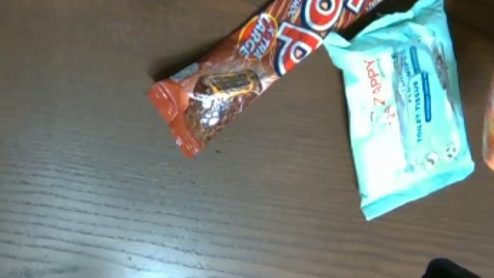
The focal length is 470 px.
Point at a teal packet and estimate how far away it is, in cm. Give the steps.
Position in the image: (395, 62)
Edges: (382, 17), (423, 196)
Span in the image = sqrt((423 - 382)^2 + (196 - 17)^2) = 184 px
Actual span: about 12.0 cm
Depth = focal length * actual span / span in the image = 470 * 12.0 / 184 = 30.7 cm
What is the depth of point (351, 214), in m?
0.328
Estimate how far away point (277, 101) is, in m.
0.311
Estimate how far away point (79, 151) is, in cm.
30.3
